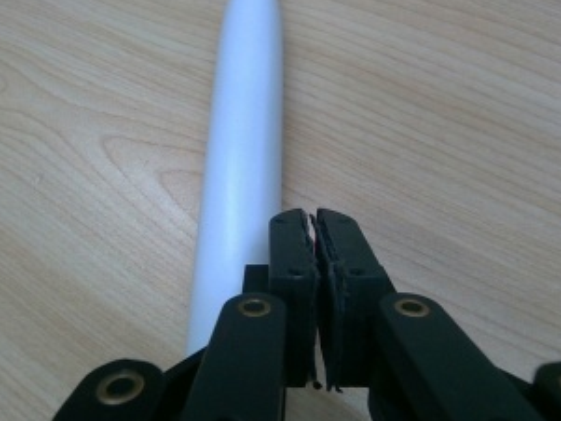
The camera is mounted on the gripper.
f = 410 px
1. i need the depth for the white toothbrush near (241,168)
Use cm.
12.9
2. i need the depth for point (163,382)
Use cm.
5.6
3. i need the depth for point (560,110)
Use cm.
15.0
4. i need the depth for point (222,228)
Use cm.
12.2
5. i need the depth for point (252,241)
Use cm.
11.9
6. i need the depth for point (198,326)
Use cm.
9.4
